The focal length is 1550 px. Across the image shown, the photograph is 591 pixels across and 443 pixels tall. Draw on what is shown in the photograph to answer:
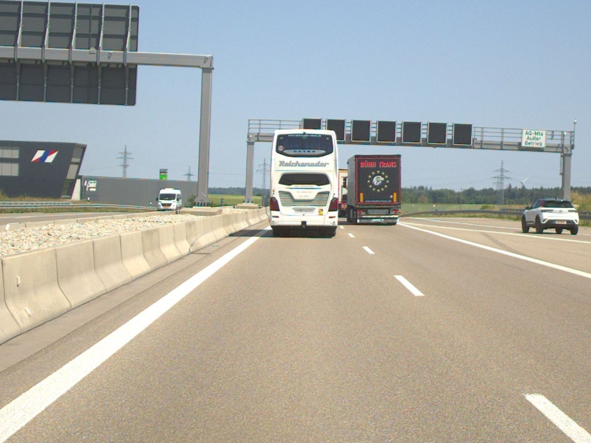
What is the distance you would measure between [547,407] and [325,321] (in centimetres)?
791

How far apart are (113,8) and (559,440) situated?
57.5m

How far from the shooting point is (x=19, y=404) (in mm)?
11272

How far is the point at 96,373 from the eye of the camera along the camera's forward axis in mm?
13397

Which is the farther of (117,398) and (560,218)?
(560,218)

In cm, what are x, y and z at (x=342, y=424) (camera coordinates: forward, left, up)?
(1063, -33, -138)

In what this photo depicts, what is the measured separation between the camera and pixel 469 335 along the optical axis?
17.6 m

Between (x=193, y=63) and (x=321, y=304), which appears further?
(x=193, y=63)

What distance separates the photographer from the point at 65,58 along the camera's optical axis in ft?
213

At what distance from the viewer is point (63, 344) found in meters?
16.1

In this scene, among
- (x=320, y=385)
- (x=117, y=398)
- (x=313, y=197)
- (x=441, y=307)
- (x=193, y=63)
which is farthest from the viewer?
(x=193, y=63)

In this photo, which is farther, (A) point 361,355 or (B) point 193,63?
(B) point 193,63

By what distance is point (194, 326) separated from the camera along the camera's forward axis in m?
18.4

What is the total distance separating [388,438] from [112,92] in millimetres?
56662

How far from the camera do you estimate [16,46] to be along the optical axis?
65723 millimetres

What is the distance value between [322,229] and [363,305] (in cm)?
3404

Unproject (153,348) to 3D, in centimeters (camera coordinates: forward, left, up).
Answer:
(1566, 143, -127)

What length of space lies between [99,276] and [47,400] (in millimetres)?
10930

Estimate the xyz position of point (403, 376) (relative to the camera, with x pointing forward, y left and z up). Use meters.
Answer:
(13.47, -0.94, -1.34)

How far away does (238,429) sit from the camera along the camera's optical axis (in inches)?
406

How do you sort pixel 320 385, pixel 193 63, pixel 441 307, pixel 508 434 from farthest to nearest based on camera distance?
1. pixel 193 63
2. pixel 441 307
3. pixel 320 385
4. pixel 508 434

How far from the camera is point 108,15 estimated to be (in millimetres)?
65630

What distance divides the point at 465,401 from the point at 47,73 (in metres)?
55.6
